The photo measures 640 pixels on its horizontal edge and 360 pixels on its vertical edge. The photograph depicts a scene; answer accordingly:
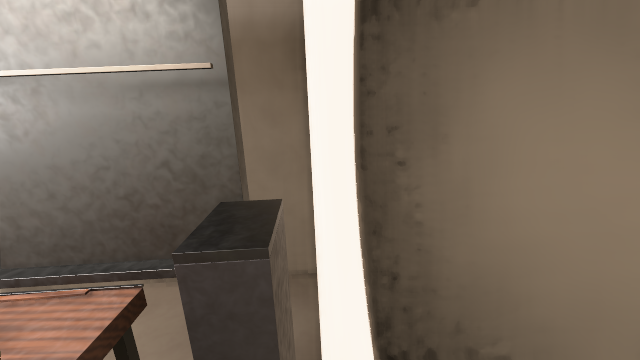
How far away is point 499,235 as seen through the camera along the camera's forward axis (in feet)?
0.302

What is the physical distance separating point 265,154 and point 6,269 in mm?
1623

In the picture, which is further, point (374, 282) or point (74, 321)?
point (74, 321)

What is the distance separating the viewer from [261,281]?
0.872 m

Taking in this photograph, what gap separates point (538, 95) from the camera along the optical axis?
7.4cm

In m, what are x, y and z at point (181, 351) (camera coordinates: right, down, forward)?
(-0.942, 1.167, 1.829)

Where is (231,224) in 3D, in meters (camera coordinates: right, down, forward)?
(-0.339, 0.171, 1.031)

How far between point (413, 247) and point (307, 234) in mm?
2407

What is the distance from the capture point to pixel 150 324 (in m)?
2.078

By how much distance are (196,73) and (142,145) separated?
16.70 inches

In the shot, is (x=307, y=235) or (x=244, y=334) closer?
(x=244, y=334)

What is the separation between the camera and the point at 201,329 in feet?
2.984

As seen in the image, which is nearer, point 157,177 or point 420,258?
point 420,258

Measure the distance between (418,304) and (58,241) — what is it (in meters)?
1.834

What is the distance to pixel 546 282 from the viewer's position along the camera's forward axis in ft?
0.244

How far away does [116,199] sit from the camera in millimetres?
1313

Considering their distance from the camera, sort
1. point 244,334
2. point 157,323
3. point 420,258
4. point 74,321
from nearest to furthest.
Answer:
point 420,258
point 244,334
point 74,321
point 157,323

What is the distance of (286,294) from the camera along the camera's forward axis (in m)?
1.261

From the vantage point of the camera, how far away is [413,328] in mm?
181

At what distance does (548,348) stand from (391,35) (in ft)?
0.636

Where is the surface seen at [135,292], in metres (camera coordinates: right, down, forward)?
(-0.843, 0.514, 1.228)

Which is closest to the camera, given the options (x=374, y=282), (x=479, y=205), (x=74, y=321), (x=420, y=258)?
(x=479, y=205)

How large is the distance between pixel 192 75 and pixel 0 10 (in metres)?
0.777
